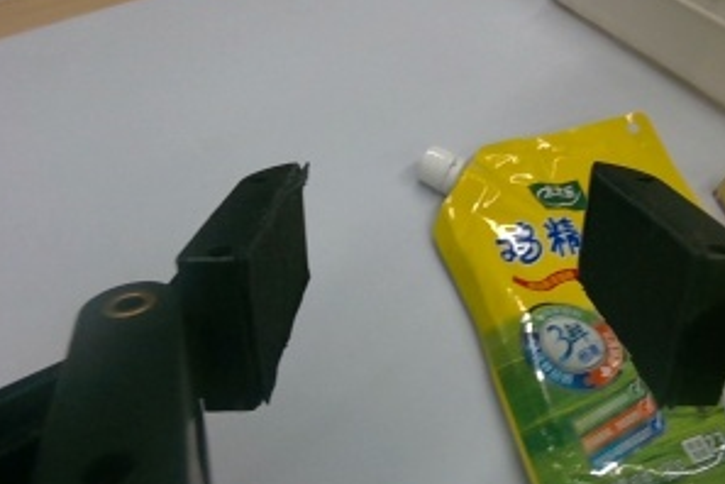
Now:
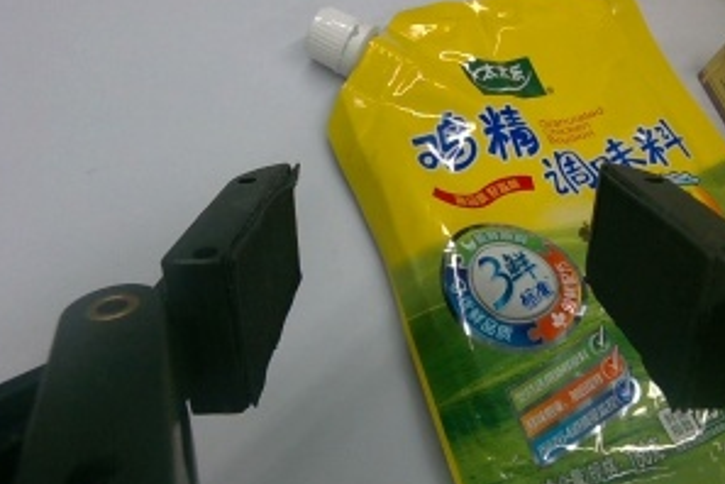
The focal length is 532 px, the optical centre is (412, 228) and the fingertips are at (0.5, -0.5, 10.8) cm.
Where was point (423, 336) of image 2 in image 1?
[508, 380]
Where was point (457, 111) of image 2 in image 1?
[527, 220]
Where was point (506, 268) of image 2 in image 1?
[567, 334]
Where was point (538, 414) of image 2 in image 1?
[593, 437]
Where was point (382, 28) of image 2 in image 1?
[470, 159]
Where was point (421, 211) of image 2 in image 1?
[504, 292]
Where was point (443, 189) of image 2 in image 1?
[519, 277]
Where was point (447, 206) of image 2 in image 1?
[523, 289]
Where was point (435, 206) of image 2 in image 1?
[514, 289]
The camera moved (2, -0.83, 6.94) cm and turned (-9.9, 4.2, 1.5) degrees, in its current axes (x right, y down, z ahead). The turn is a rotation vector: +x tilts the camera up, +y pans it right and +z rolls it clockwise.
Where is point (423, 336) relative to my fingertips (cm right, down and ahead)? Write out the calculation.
Same point in image 1: (508, 380)
Lens distortion: small
Without the rotation = (508, 380) rotated by (9.9, -4.2, -1.5) degrees = (468, 281)
Parallax in y = 281 - 336 = -55 px
Pixels from centre = 281 - 228 = 53 px
Depth = (focal length · move down - pixels from centre · move ahead) / parallax = (532 · (-0.83) - 53 · 6.94) / (-55) = (-441.56 - 367.82) / (-55) = -809.38 / (-55) = 14.7 cm
Right of the camera = (x - centre x) · depth / focal length = (423 - 412) · 14.7 / 532 = 0.3 cm
Down from the camera = (y - centre y) · depth / focal length = (336 - 228) · 14.7 / 532 = 3.0 cm
Offset = (right, down, depth) - fingertips = (0.3, 3.0, 14.7) - (0.5, -0.5, 10.8) = (-0.2, 3.5, 3.9) cm
Between the fingers? no
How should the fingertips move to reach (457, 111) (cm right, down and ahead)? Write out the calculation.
Same point in image 1: (527, 220)
Lens distortion: small
Without the rotation = (527, 220) rotated by (9.9, -4.2, -1.5) degrees = (487, 125)
Parallax in x = 487 - 457 = 30 px
Pixels from centre = 487 - 412 = 75 px
Depth = (focal length · move right - pixels from centre · move ahead) / parallax = (532 · 2 - 75 · 6.94) / 30 = (1064 - 520.5) / 30 = 543.5 / 30 = 18.1 cm
Right of the camera = (x - centre x) · depth / focal length = (457 - 412) · 18.1 / 532 = 1.5 cm
Down from the camera = (y - centre y) · depth / focal length = (111 - 228) · 18.1 / 532 = -4.0 cm
Offset = (right, down, depth) - fingertips = (1.5, -4.0, 18.1) - (0.5, -0.5, 10.8) = (1.0, -3.5, 7.3) cm
Between the fingers? no
